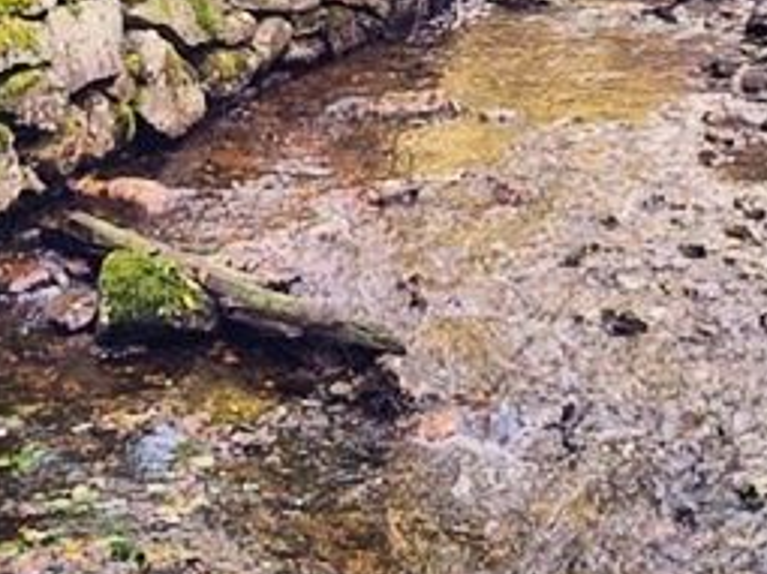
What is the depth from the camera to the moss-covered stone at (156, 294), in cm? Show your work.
Edge pixels: (96, 308), (215, 308)
True size parallel to the image plane ≈ 34.9 cm
Size in pixels = 215 - 96 = 119 px
Focal length ≈ 1570 px
Depth = focal length × true size / size in pixels = 1570 × 34.9 / 119 = 460.4 cm
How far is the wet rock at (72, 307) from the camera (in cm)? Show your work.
Edge pixels: (39, 309), (98, 309)
True size parallel to the image plane ≈ 17.6 cm
Size in pixels = 98 - 39 = 59 px
Depth = focal length × true size / size in pixels = 1570 × 17.6 / 59 = 468.3 cm
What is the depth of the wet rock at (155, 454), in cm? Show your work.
Edge pixels: (126, 451), (182, 451)
True size parallel to the image plane ≈ 14.3 cm
Size in pixels = 182 - 126 = 56 px
Depth = focal length × true size / size in pixels = 1570 × 14.3 / 56 = 400.9 cm
